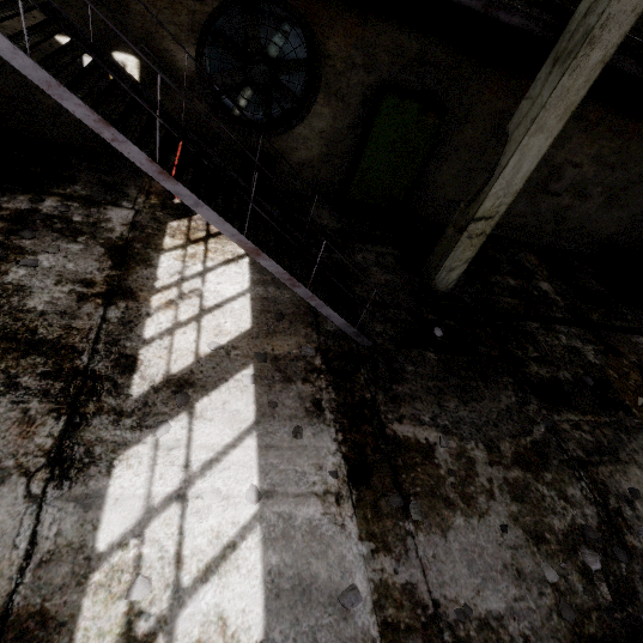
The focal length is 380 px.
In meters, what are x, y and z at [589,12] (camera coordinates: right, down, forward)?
(3.14, -3.63, 4.57)

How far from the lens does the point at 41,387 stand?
3.71 m

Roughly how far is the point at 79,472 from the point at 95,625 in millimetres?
1163

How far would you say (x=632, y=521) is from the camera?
4.80 m

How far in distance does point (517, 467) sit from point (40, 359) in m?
5.63

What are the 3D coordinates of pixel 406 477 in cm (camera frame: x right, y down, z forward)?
(93, 171, 426)

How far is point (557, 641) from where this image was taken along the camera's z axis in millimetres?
3539

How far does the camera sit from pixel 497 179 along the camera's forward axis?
18.7 feet

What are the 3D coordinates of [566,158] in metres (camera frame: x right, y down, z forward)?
(5.68, -3.79, 9.04)

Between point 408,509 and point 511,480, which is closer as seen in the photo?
point 408,509

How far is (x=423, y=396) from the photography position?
5.21 metres

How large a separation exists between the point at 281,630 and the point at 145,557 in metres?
1.21

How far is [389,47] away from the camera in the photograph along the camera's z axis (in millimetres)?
6861

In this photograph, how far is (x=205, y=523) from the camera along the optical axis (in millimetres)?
3316

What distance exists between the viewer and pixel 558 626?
3.63 metres

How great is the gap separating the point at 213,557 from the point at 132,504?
83cm

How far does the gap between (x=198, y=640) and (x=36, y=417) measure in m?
2.37

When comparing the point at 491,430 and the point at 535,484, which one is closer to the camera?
the point at 535,484

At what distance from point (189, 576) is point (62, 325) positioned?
9.90 feet

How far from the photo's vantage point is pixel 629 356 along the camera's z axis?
7.73 m

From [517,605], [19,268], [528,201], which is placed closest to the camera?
[517,605]

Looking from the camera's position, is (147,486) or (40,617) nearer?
(40,617)

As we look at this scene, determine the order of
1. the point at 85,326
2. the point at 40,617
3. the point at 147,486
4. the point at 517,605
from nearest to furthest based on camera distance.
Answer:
1. the point at 40,617
2. the point at 147,486
3. the point at 517,605
4. the point at 85,326
